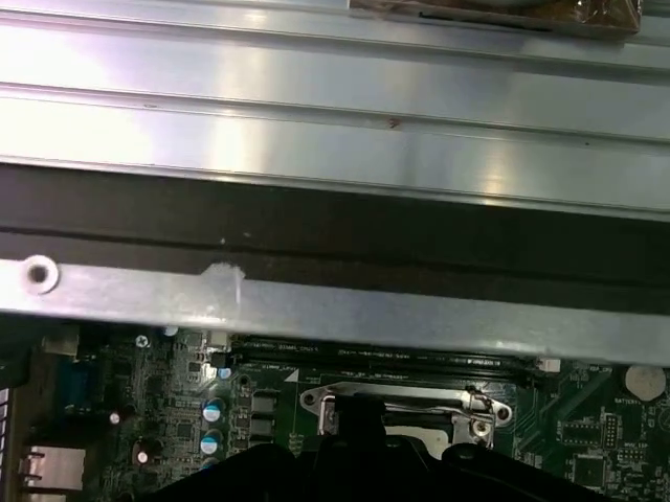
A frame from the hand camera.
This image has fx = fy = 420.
> What's nearer the camera in this picture, pixel (261, 431) or pixel (534, 254)?
pixel (534, 254)
> how far away is pixel (109, 482) from the camera in this shot
(in mm) No need to be exact. Leave out the unit.
199
> Please tell me the depth of pixel (74, 346) as seen from the camera. (in mm) No need to be exact. Leave out the unit.
177
> Which one is deeper in the image, pixel (294, 302) or pixel (534, 390)?
pixel (534, 390)
> How far is pixel (74, 346) away from pixel (534, 254), in mm? No need to be exact. Leave out the unit.
189
> Tell me the distance between the camera and pixel (262, 372). (in mm) No need to be exact. Leave out the unit.
202
